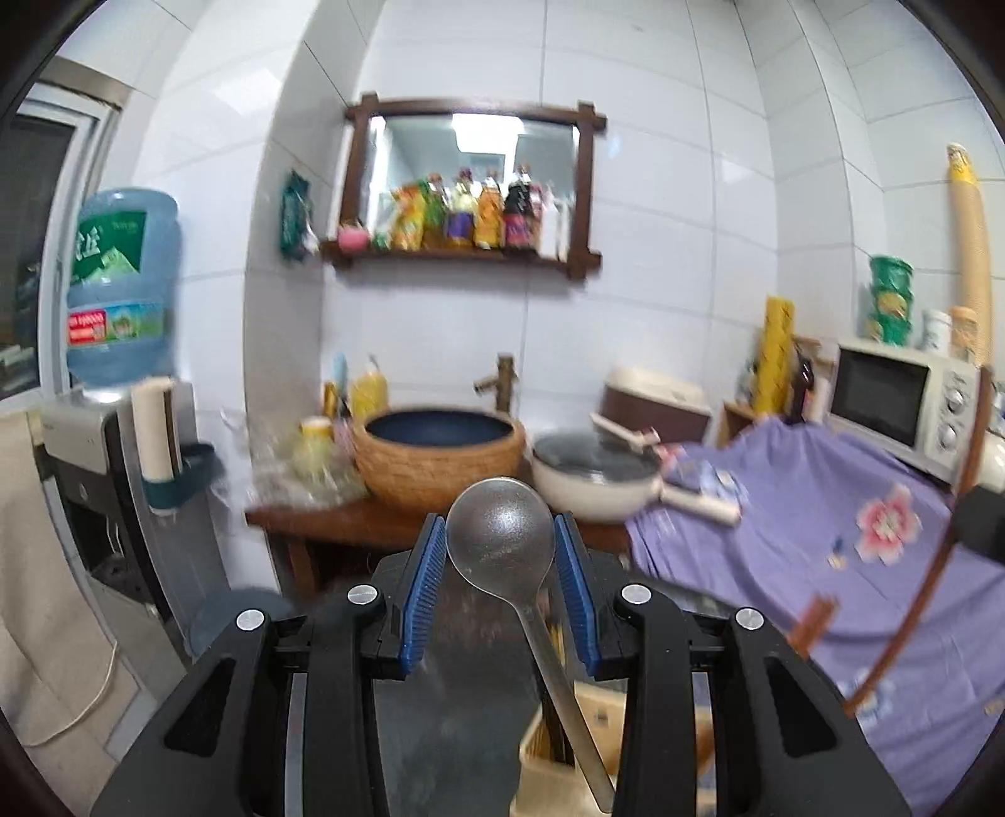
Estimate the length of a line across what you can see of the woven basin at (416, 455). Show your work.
Actual size ~ 33.9 cm
Edges: (356, 459), (521, 459)
Size in the image = 521 - 356 = 165 px
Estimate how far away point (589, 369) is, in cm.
110.2
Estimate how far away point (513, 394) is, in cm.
110.8
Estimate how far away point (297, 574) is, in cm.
72.4
